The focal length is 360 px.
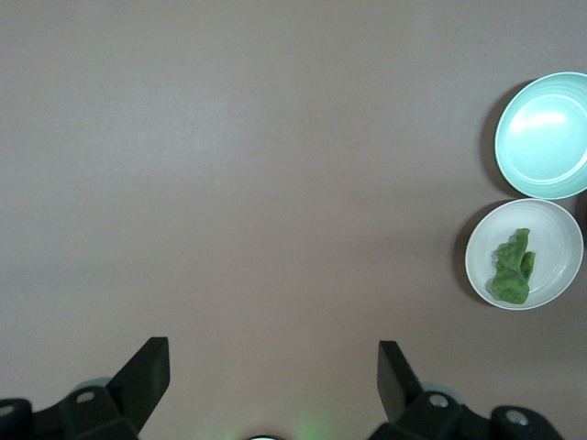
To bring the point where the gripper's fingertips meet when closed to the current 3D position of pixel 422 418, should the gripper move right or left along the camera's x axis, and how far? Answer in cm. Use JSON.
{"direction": "right", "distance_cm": 4.5}

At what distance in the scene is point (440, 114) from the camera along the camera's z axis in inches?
22.91

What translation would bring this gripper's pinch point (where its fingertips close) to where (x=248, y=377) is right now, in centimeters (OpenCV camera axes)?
(-8.3, 23.4, 51.9)

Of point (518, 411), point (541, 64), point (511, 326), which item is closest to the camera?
point (518, 411)

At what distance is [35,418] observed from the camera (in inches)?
4.10

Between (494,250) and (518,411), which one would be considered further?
(494,250)

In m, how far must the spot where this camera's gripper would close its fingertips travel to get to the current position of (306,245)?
0.47

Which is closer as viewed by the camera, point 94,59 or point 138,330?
point 94,59

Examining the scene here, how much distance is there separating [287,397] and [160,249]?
1.223ft

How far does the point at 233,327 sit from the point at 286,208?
0.25 meters

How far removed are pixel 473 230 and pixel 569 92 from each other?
0.26m

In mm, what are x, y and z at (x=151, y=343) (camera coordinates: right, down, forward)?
(-59, 48, 143)

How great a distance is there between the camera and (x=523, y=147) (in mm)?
583

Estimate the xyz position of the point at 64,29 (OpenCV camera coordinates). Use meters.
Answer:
(-0.373, -0.313, 0.568)

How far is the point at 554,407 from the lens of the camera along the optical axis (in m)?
0.68

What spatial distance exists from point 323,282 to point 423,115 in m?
0.33

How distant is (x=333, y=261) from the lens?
24.98 inches

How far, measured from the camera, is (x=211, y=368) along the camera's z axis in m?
0.68

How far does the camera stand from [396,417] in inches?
4.67

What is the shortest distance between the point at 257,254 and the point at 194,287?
0.434 ft

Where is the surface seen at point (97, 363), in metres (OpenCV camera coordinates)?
(-0.386, 0.271, 0.684)

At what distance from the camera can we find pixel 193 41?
0.57 m

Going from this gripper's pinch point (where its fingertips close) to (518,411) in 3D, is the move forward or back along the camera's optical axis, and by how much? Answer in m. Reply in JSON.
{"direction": "back", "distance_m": 0.066}

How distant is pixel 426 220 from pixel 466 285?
0.14 meters

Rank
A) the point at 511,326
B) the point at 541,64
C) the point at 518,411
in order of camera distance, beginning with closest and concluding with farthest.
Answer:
the point at 518,411, the point at 541,64, the point at 511,326

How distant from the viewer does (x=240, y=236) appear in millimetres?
629

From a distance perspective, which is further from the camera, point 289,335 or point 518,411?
point 289,335
